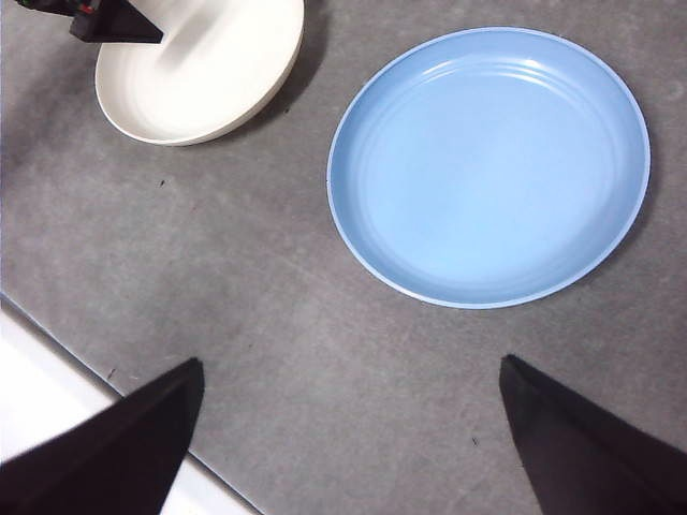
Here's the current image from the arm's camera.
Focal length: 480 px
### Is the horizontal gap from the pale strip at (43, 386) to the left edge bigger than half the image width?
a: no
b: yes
a: no

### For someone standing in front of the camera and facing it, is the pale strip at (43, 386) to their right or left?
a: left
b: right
b: right

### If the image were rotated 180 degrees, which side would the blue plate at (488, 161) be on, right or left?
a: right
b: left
b: left

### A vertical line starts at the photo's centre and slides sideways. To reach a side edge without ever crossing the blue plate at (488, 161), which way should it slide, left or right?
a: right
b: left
b: left

